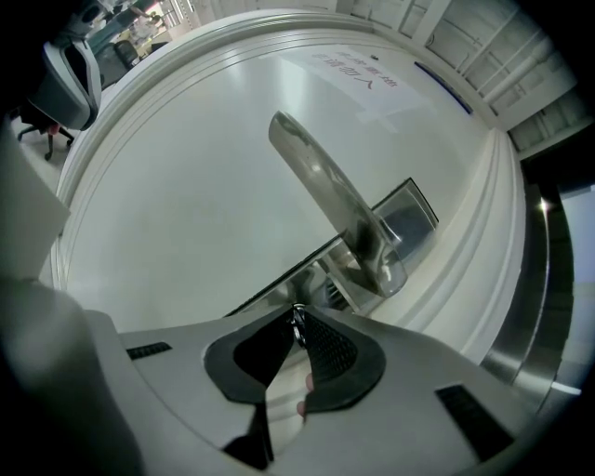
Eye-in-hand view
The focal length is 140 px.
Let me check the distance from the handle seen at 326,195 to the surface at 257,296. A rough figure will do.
11cm
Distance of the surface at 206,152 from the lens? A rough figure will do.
15cm
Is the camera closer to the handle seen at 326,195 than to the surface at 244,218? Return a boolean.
True
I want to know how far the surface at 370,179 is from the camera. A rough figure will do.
14cm
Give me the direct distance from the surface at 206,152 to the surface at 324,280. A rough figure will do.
21cm
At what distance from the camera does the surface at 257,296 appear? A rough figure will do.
13cm
